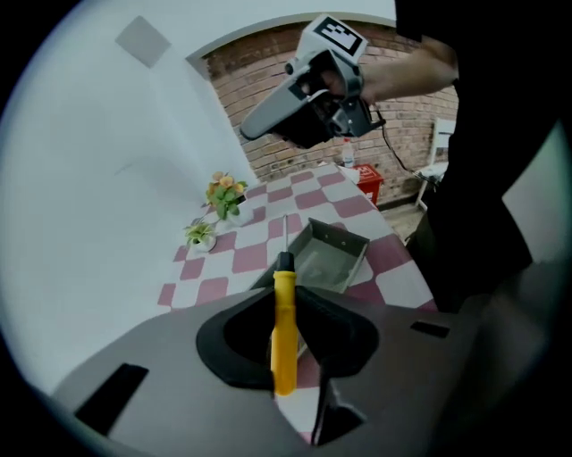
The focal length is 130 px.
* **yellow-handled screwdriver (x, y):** [282, 326]
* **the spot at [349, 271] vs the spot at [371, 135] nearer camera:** The spot at [349, 271]
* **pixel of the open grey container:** [332, 260]
